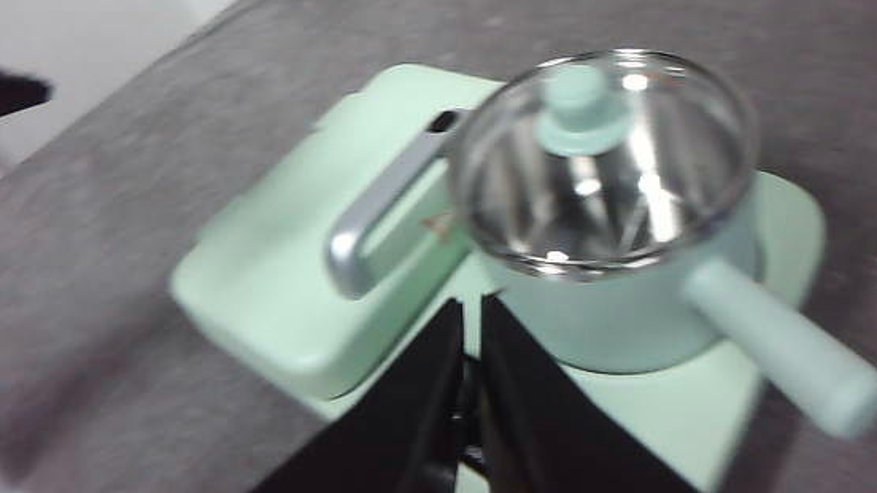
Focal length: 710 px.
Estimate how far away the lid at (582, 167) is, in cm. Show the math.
Actual size ≈ 15.2 cm
Opposite edges: (455, 202), (754, 120)
Apparent size = √((754 − 455)² + (202 − 120)²) = 310 px
Distance from the camera = focal length × actual size / apparent size = 710 × 15.2 / 310 = 34.8 cm
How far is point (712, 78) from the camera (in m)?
0.373
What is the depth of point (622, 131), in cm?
34.4
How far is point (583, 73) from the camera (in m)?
0.342
